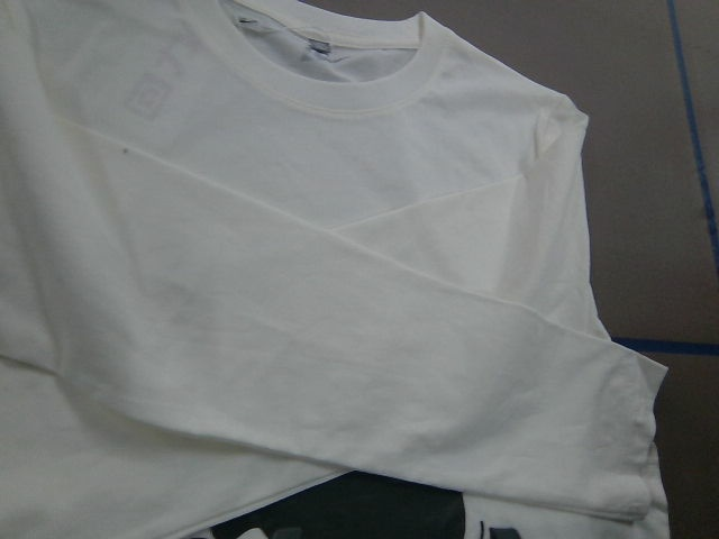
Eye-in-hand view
Please tell me the depth of the surface at <322, 318> as seen from the camera. Answer in mm. Answer: 320 mm
Judging from the image, how far is the surface at <119, 344> from the surface at <322, 318>? Answer in mm. Answer: 114 mm
Find how much deeper the surface at <275, 82> is than the surface at <119, 344> in this image. Answer in mm. Answer: 73 mm
Out of the surface at <309, 76> and the surface at <53, 199>, which one is the farther away? Answer: the surface at <309, 76>
Could you work out the distance between the surface at <309, 76> and the surface at <388, 138>? Answer in mm. Answer: 69 mm
Give me the range from the camera to the surface at <266, 98>. Answer in mm. Answer: 344 mm
